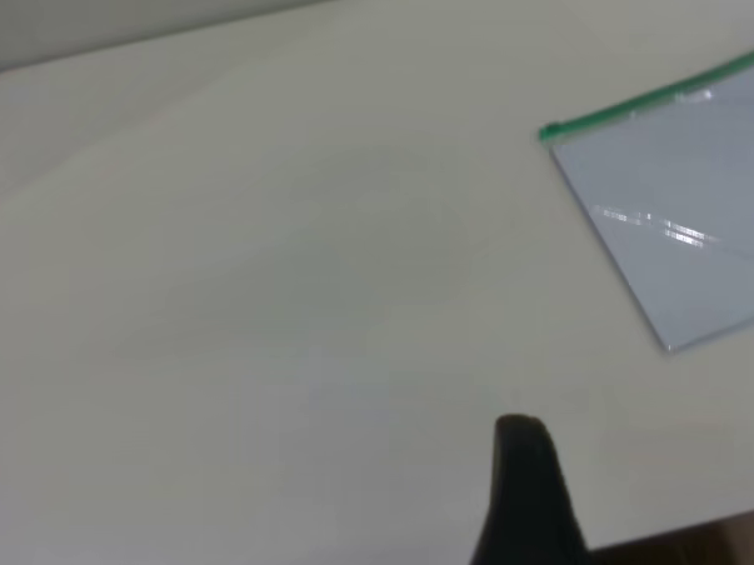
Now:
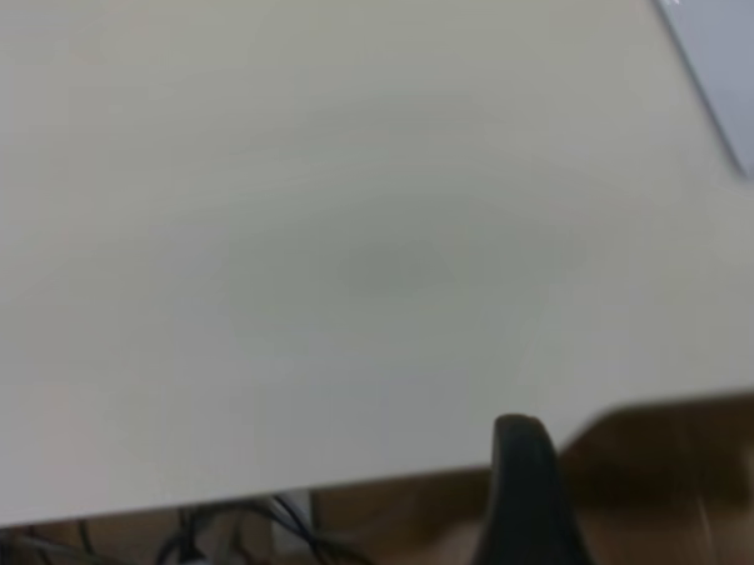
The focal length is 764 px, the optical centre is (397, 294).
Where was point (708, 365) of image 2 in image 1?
[650, 507]
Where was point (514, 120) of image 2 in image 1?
[471, 311]
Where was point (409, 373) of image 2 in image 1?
[409, 540]
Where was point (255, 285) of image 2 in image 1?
[274, 477]
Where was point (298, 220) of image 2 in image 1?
[303, 416]
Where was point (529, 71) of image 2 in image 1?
[478, 269]
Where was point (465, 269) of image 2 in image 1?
[446, 444]
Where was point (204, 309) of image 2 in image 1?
[234, 503]
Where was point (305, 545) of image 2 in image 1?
out of view
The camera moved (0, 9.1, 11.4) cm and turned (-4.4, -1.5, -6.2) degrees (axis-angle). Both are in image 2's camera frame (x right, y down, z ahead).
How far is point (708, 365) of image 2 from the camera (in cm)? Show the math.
Same point in image 1: (650, 507)
Lens distortion: small
With the camera's turn undone = (650, 507) rotated by (4.4, 1.5, 6.2) degrees = (646, 473)
Parallax in y = 473 - 365 = 108 px
Pixels from centre = 473 - 294 = 179 px
Depth = (focal length * move down - pixels from centre * move ahead) / parallax = (764 * 9.1 - 179 * 11.4) / 108 = (6952.4 - 2040.6) / 108 = 4911.8 / 108 = 45.5 cm
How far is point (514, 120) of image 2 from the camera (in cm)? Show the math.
Same point in image 1: (471, 311)
Lens distortion: small
With the camera's turn undone = (471, 311) rotated by (4.4, 1.5, 6.2) degrees = (492, 261)
Parallax in y = 261 - 120 = 141 px
Pixels from centre = 261 - 294 = -33 px
Depth = (focal length * move down - pixels from centre * move ahead) / parallax = (764 * 9.1 - (-33) * 11.4) / 141 = (6952.4 - (-376.2)) / 141 = 7328.6 / 141 = 52.0 cm
